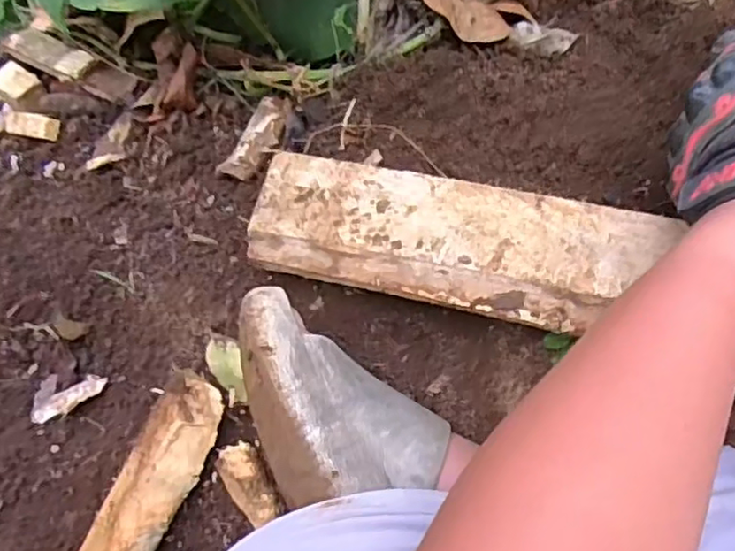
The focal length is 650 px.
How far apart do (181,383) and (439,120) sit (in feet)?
0.939

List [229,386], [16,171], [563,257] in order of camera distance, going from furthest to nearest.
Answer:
[16,171], [229,386], [563,257]

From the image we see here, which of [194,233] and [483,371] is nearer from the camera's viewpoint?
[483,371]

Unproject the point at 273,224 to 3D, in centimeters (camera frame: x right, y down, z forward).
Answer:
(-6.5, -3.4, 50.2)

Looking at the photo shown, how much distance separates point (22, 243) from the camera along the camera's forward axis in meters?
0.643

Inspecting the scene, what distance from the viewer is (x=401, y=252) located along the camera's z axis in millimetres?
456

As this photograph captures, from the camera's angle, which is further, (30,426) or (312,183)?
(30,426)

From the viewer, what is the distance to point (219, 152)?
0.618m

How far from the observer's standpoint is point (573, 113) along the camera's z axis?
1.640 feet

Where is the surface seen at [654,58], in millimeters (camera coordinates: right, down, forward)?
(218, -161, 494)

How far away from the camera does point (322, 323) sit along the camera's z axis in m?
0.507

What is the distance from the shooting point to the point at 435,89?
1.791ft

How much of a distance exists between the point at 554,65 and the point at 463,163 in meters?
0.112

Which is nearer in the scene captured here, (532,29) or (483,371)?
(483,371)

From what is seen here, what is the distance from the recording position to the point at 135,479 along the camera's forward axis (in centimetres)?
49.1

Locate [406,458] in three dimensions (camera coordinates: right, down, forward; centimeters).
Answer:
(2.5, 11.5, 39.5)

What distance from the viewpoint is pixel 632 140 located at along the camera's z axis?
0.475m

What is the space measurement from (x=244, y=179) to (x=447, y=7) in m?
0.215

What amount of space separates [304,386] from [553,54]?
34.2 centimetres

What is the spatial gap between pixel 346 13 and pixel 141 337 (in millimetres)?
306

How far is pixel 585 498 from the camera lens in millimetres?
203

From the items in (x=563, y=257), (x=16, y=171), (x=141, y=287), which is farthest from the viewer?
(x=16, y=171)

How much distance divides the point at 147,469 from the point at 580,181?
1.257 feet
